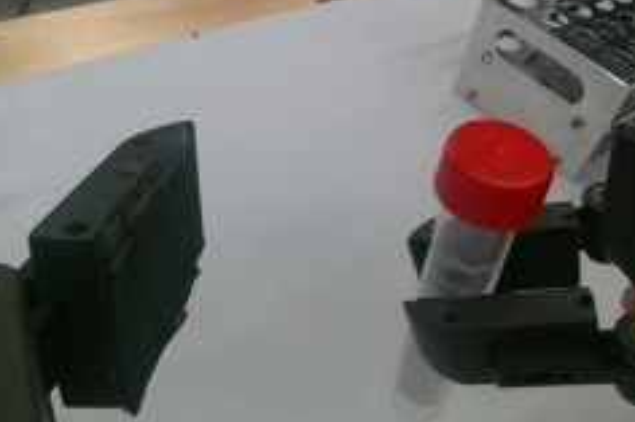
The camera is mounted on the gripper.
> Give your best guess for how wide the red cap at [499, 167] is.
Approximately 20 millimeters.
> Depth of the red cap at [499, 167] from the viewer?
The red cap at [499, 167] sits about 107 millimeters away.
